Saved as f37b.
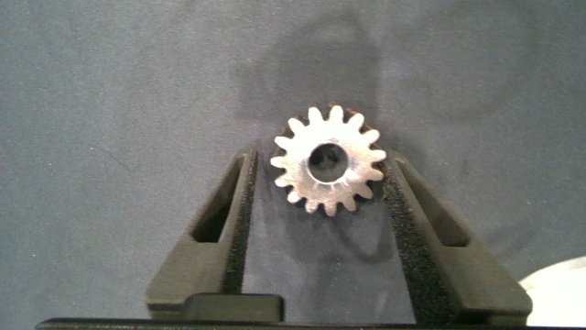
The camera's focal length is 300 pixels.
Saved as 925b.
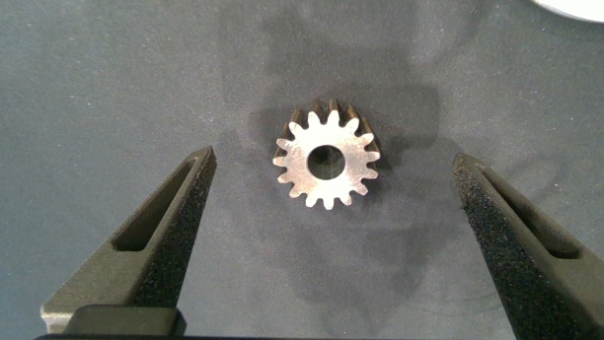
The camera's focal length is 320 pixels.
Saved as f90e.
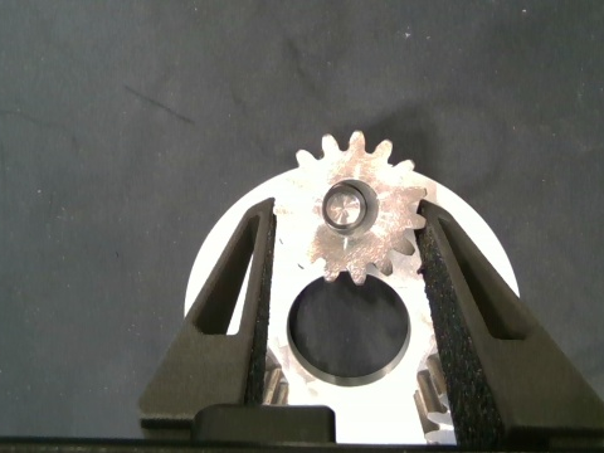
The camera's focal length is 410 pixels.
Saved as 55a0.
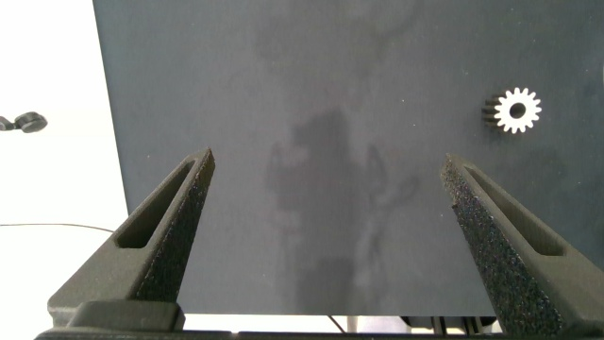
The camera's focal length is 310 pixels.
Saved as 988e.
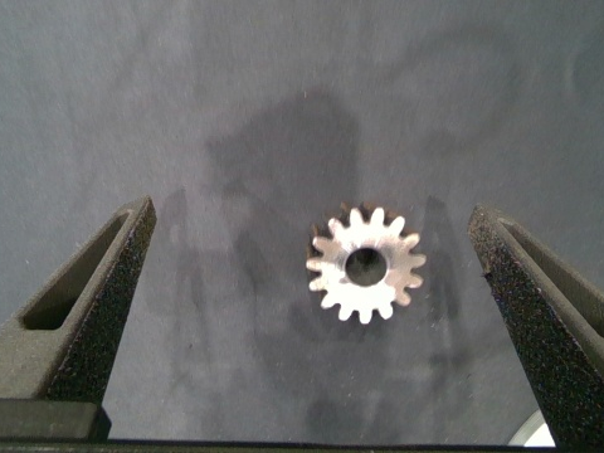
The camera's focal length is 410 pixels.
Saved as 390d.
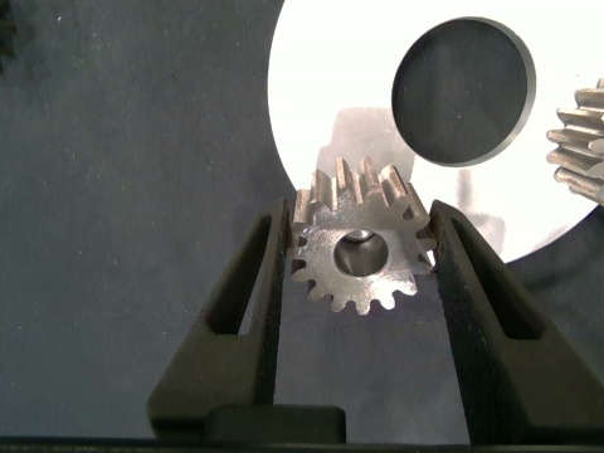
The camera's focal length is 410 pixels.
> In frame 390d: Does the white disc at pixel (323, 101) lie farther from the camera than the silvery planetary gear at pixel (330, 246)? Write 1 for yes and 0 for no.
1
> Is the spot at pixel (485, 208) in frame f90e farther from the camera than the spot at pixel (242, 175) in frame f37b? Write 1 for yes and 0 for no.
1
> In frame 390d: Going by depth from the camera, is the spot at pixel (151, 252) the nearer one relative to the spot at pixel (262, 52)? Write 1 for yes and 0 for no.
0
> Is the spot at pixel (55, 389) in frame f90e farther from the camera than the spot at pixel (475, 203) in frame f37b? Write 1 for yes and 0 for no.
1
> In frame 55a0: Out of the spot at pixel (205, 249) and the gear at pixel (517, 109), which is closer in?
The gear at pixel (517, 109).
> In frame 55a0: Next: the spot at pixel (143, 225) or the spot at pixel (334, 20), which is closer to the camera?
The spot at pixel (143, 225).
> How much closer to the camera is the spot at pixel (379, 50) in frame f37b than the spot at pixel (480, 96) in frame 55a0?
0.183m.
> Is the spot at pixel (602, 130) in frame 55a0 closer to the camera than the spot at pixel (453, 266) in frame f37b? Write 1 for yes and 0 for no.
0
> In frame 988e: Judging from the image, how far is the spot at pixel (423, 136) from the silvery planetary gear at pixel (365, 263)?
~0.057m.
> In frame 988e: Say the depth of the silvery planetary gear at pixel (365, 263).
~0.152m.
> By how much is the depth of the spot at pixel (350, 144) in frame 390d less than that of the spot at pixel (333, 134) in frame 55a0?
0.180m.
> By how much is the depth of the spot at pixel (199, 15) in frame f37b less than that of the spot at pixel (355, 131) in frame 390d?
0.023m.
